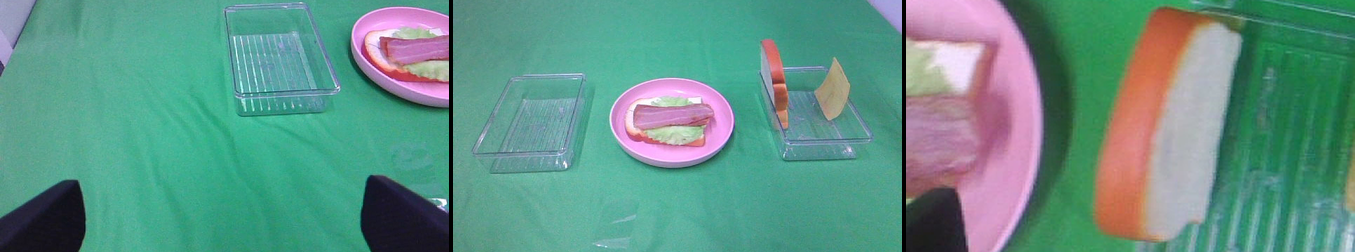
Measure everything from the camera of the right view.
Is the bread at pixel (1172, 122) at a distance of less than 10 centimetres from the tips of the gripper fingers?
No
